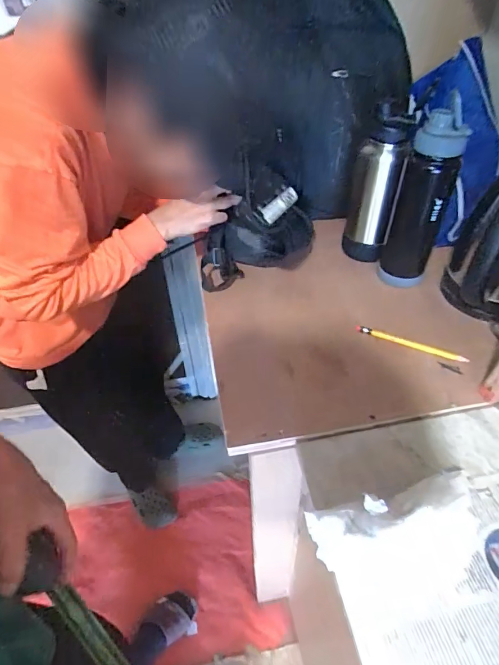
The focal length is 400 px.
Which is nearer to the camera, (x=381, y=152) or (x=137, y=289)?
(x=381, y=152)

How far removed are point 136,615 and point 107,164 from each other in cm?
114.0

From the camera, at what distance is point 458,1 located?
2.664 ft

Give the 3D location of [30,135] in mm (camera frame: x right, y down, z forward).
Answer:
(-245, -220, 447)

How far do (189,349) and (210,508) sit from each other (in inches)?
21.08

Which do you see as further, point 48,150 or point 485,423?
point 485,423

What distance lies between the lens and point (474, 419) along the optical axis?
510 mm

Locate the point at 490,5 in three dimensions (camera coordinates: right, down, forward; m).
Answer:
(0.497, -0.674, 0.824)

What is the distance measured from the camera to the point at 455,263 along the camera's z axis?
0.648 m

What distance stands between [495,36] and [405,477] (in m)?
0.979

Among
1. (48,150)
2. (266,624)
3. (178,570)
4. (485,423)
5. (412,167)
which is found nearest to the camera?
(48,150)

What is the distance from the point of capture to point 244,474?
54.43 inches

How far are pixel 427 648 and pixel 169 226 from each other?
60.0 cm

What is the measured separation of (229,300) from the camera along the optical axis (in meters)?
0.717

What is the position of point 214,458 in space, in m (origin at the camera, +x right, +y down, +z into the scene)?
(-0.125, 0.449, 1.423)

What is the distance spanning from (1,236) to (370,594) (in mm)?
589

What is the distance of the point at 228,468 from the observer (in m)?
1.400

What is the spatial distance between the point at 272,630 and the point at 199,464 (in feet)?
1.755

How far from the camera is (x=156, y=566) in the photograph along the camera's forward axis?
120.3 centimetres

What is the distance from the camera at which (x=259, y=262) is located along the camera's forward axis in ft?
2.426

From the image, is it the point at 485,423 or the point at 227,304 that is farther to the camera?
the point at 227,304

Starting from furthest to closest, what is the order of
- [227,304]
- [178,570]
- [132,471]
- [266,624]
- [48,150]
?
1. [132,471]
2. [178,570]
3. [266,624]
4. [227,304]
5. [48,150]

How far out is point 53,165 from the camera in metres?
0.464
